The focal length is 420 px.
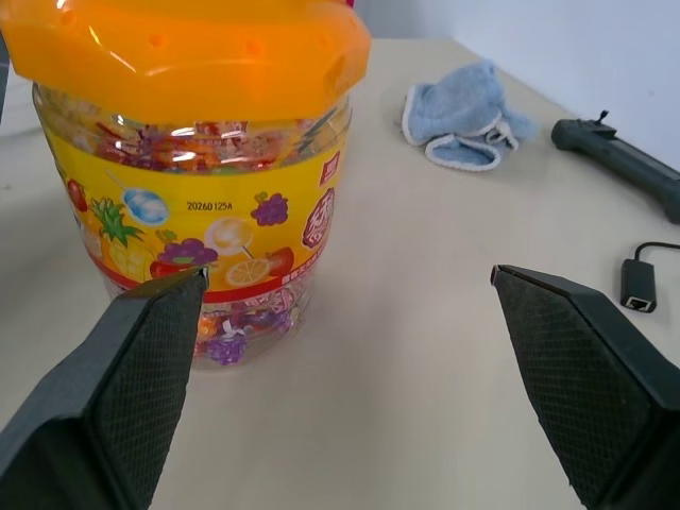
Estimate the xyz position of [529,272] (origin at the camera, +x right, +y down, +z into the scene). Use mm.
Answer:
(45, 4, 94)

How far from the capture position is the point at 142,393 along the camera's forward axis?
0.217ft

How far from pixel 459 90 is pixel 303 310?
37.4cm

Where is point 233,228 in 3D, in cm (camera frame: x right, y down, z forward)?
(-4.2, -1.1, 18.0)

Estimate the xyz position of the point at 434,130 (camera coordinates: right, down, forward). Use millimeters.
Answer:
(124, -149, 499)

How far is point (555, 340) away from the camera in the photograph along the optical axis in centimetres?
7.7

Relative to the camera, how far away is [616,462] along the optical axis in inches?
2.43

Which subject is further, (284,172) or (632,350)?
(284,172)

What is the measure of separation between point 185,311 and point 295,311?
0.602 ft

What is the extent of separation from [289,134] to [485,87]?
0.40 metres

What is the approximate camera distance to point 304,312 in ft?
0.94

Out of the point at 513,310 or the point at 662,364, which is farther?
the point at 513,310

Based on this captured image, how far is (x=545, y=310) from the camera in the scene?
8.1 cm

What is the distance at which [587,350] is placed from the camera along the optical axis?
0.07 meters

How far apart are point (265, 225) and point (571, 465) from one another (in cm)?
14.5

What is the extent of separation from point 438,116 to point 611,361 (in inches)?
19.36

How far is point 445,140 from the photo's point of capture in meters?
0.50

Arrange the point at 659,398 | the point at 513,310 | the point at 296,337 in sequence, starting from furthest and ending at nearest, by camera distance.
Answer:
1. the point at 296,337
2. the point at 513,310
3. the point at 659,398

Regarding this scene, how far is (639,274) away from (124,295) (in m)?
0.44

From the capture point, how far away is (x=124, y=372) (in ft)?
0.20

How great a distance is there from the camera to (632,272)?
0.38m

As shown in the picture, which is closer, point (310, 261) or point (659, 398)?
point (659, 398)

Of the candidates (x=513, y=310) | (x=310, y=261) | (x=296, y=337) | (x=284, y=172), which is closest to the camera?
(x=513, y=310)
